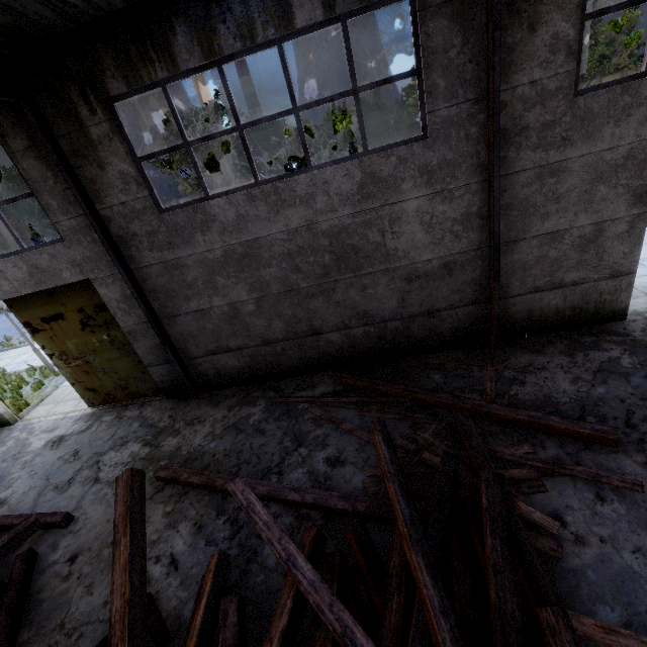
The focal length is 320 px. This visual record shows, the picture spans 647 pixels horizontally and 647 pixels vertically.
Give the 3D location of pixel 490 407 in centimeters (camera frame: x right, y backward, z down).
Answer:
(314, -607, 158)

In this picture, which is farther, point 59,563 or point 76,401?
point 76,401

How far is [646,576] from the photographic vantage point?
3764mm

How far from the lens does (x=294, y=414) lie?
24.9ft

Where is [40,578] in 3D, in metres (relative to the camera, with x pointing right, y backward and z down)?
(-4.94, -5.66, 4.47)

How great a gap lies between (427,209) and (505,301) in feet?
9.52

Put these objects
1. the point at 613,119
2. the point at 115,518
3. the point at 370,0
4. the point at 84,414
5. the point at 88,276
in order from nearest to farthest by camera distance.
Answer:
1. the point at 115,518
2. the point at 370,0
3. the point at 613,119
4. the point at 88,276
5. the point at 84,414

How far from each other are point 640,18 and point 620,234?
10778cm

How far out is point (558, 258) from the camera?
6.87m

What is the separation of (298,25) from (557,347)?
8085 mm

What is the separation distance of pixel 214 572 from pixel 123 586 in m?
1.63

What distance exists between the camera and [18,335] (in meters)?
20.0

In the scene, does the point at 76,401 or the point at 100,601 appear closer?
the point at 100,601

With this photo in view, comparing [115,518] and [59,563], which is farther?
[59,563]

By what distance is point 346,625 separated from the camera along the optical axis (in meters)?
3.12

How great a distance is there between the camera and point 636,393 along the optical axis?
19.1 feet

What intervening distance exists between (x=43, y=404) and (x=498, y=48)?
1580cm

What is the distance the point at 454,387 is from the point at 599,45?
4455cm

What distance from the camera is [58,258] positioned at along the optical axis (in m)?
7.49

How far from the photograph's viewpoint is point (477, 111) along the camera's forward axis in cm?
568

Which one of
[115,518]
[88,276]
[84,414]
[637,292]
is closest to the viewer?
[115,518]

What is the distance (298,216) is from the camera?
6.73 m

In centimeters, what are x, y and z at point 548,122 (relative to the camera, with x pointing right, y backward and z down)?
(397, -571, -354)
